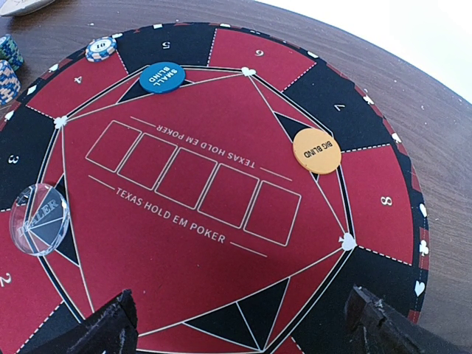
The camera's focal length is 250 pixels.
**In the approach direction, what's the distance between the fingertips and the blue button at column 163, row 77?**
0.197 meters.

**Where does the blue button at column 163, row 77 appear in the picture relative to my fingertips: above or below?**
Above.

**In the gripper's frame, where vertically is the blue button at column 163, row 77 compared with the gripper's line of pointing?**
Up 0.084 meters.

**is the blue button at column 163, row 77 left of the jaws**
Yes.

